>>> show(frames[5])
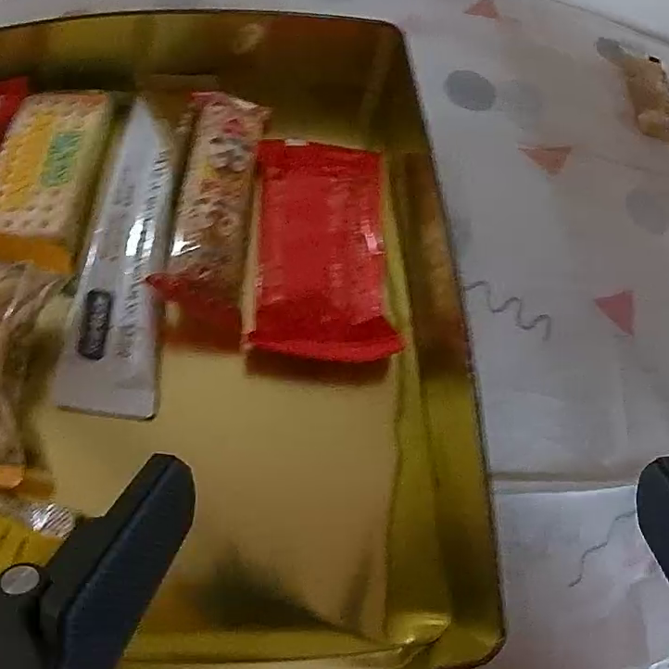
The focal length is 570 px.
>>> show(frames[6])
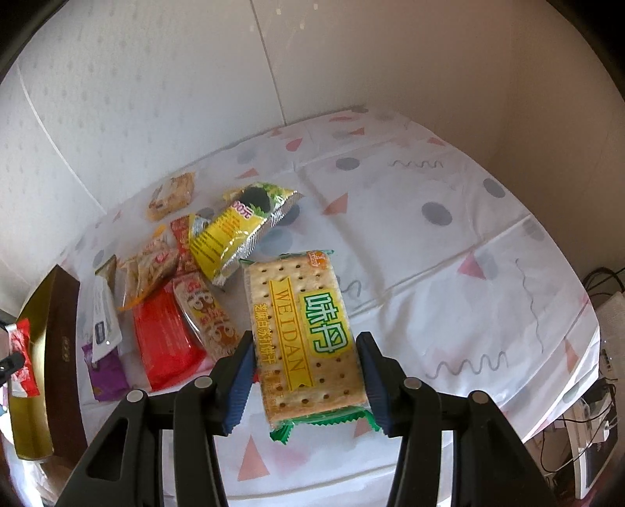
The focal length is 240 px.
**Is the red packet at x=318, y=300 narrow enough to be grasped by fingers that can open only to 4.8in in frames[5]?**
yes

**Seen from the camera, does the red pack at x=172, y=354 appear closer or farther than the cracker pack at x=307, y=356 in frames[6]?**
farther

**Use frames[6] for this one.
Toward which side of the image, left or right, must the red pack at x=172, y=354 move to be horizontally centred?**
right

